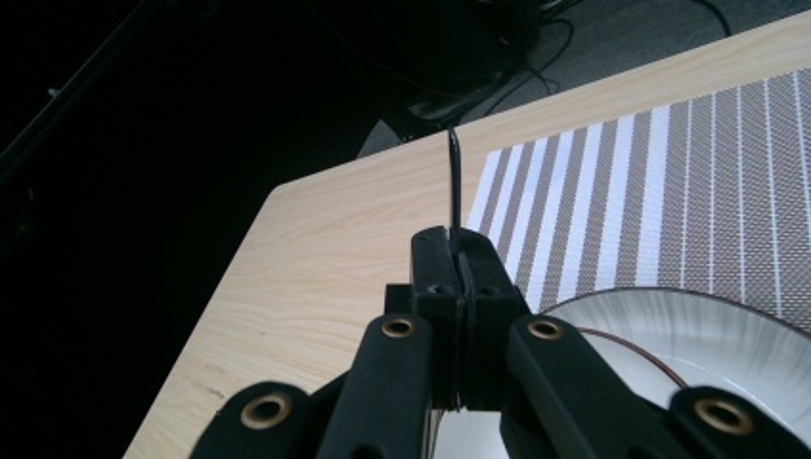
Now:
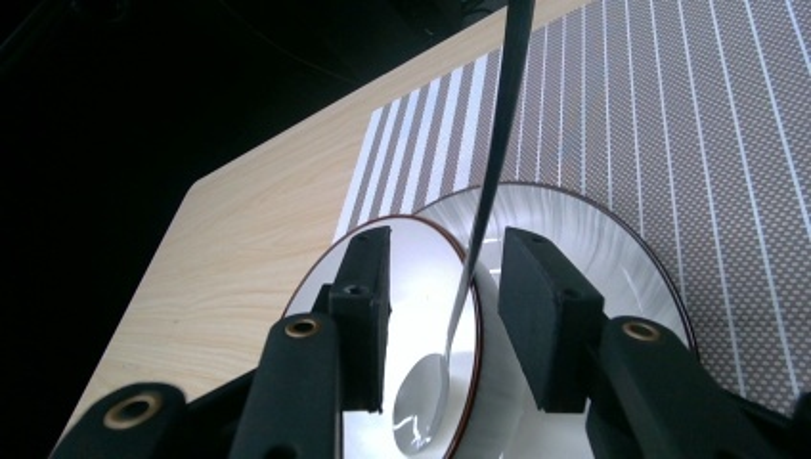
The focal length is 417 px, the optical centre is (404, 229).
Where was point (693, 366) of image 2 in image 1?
on the gripper
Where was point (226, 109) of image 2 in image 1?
[298, 106]
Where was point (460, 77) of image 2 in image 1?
[598, 135]
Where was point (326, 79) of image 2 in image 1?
[395, 81]
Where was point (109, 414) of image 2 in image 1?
on the gripper
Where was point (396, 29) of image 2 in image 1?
[473, 36]
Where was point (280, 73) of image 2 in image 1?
[351, 73]
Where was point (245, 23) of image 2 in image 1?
[324, 23]
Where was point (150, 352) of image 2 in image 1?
[235, 359]
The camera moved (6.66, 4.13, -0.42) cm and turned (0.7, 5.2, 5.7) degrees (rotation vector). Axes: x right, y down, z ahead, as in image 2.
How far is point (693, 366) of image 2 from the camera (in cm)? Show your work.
In image 1: it moves with the camera, so can't triangulate
Depth by eye ≈ 5.9 cm
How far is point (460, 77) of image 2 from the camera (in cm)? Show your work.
In image 1: (598, 135)
Lens distortion: small
Without the rotation = (598, 135) rotated by (-0.7, -5.2, -5.7) degrees = (544, 127)
Parallax in x = 544 - 460 = 84 px
Pixels from centre = 544 - 404 = 140 px
Depth = (focal length · move right - pixels from centre · move ahead) / parallax = (417 · 6.66 - 140 · (-0.42)) / 84 = (2777.22 - (-58.8)) / 84 = 2836.02 / 84 = 33.8 cm
